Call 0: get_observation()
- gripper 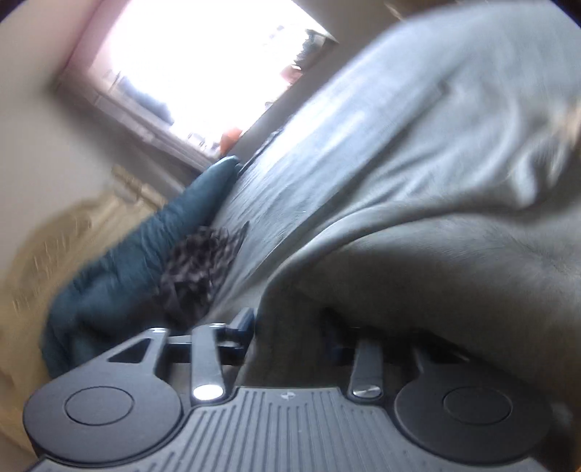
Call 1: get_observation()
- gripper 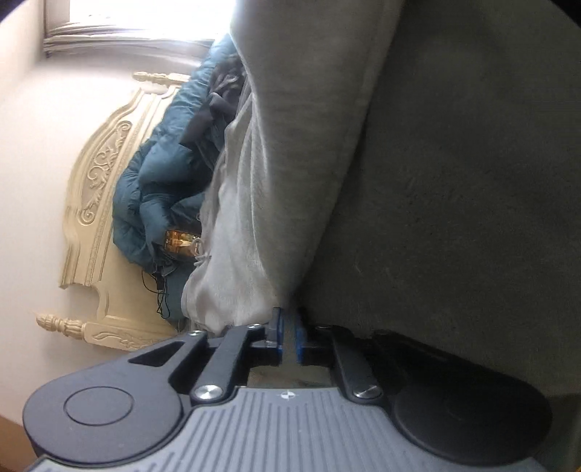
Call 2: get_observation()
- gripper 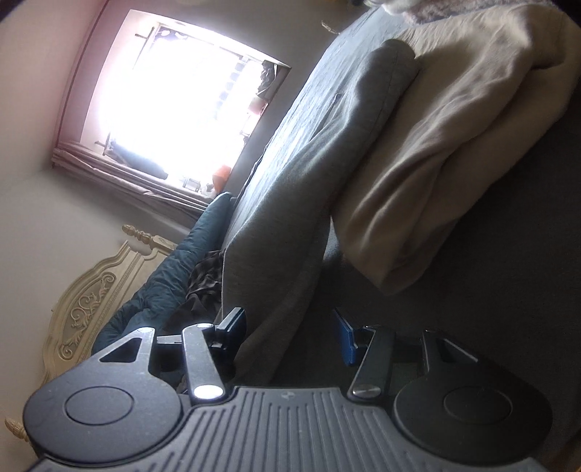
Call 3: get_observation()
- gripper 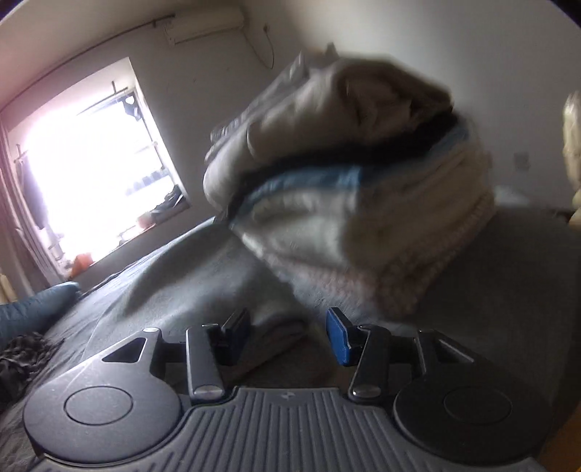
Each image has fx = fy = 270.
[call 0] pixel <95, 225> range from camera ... 1.3 meters
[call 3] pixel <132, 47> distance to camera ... 1.7 meters
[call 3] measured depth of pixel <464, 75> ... 0.9 meters
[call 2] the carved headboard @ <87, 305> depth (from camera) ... 1.3 meters
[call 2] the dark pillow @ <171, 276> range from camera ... 1.2 meters
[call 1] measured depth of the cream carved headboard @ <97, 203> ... 1.2 meters
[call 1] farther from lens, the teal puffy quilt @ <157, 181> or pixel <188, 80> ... pixel <188, 80>
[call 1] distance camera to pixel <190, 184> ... 0.9 meters
